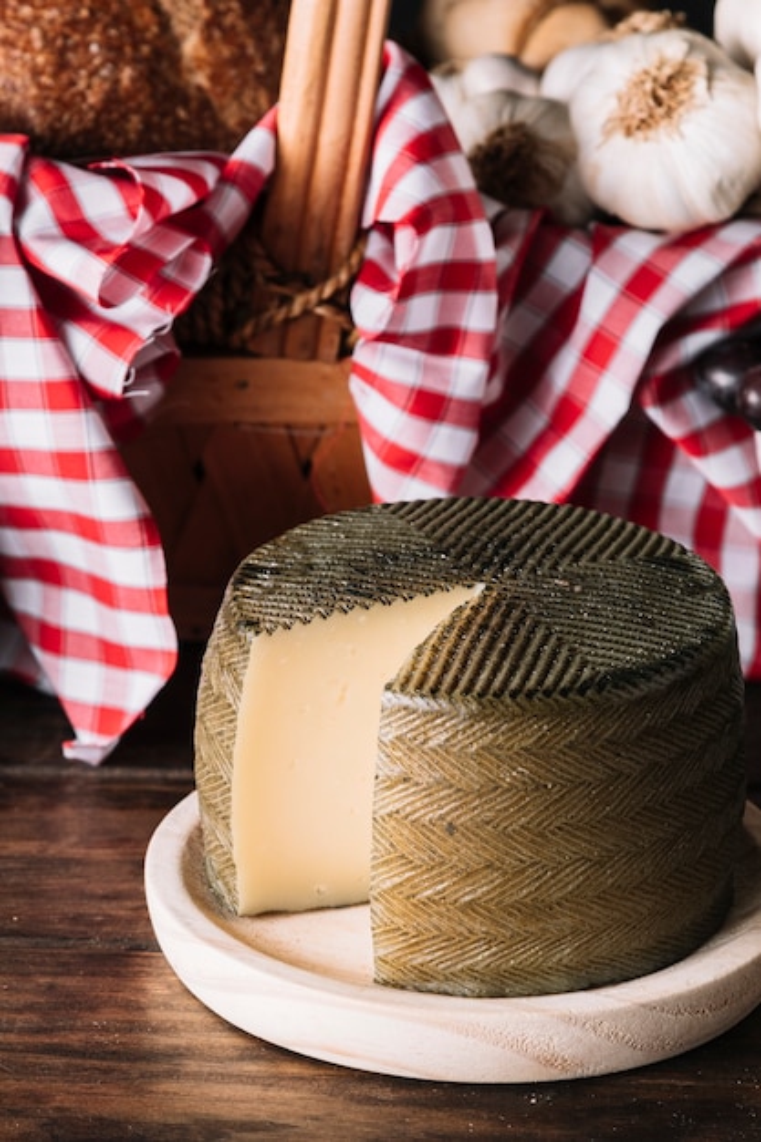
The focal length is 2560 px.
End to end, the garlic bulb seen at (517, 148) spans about 0.075 metres.
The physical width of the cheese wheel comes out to 0.148 metres.
